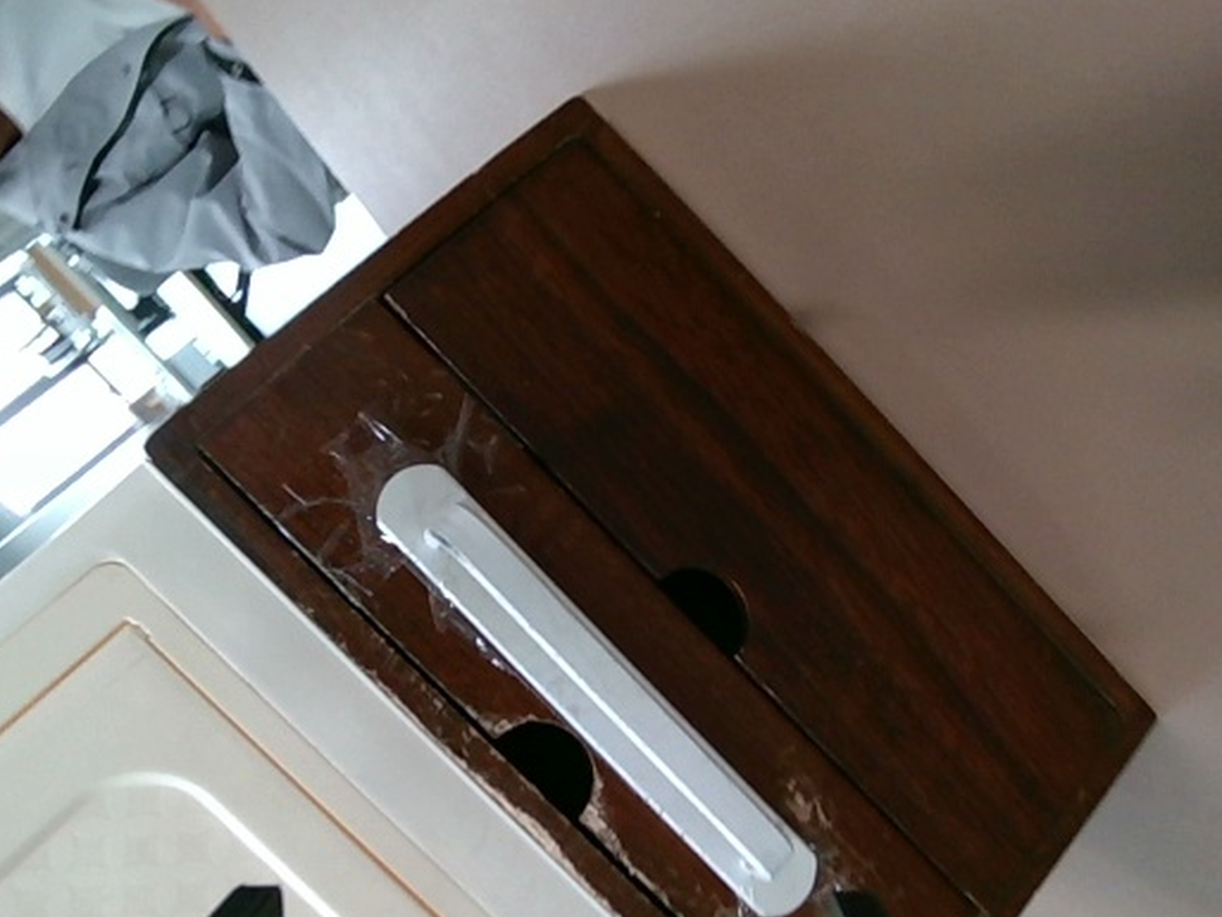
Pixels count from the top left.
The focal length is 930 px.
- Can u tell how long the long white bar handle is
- 21.0 centimeters end to end.
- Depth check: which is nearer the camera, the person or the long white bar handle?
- The nearer one is the long white bar handle.
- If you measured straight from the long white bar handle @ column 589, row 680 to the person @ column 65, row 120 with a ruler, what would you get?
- That's roughly 108.6 centimeters.
